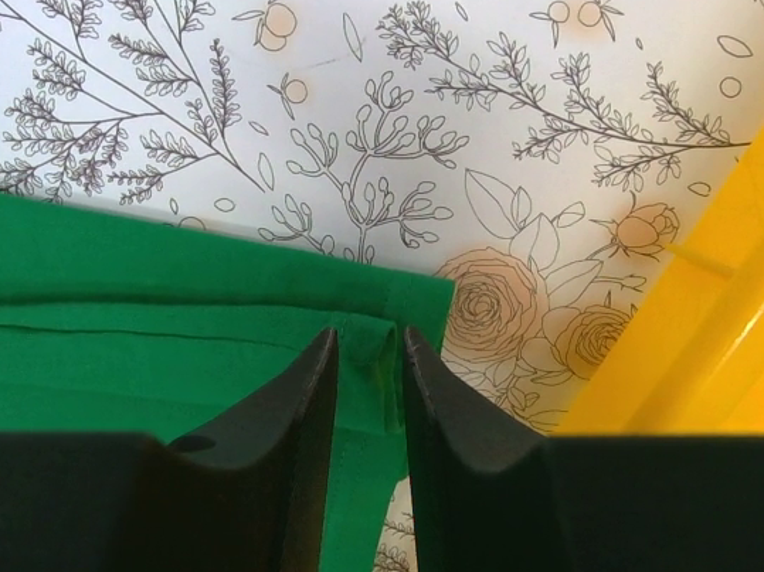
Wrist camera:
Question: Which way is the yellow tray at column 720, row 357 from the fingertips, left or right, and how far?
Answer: right 8 cm

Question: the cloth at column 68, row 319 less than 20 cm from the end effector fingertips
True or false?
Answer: true

